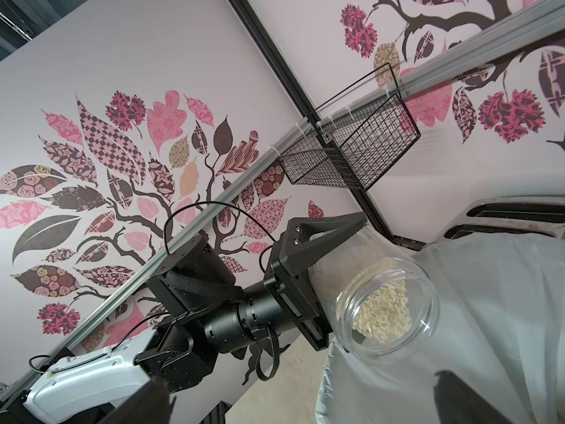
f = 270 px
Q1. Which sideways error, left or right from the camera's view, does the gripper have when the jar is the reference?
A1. left

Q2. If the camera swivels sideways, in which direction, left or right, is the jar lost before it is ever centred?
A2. left

